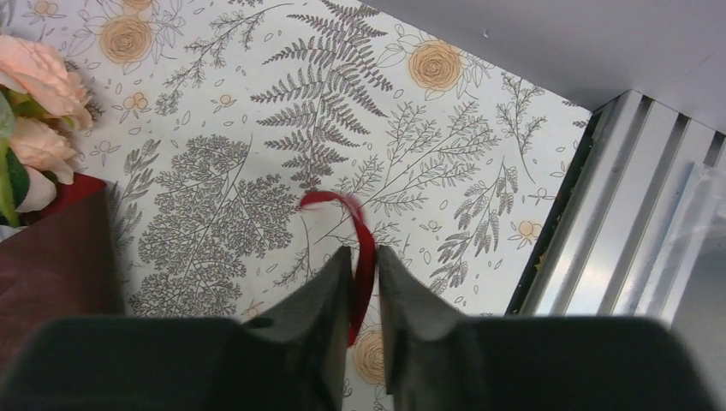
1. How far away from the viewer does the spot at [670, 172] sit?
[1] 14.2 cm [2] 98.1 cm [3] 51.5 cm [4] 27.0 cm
4
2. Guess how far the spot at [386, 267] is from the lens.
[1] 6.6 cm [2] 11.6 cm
2
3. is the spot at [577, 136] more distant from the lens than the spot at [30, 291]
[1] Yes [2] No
1
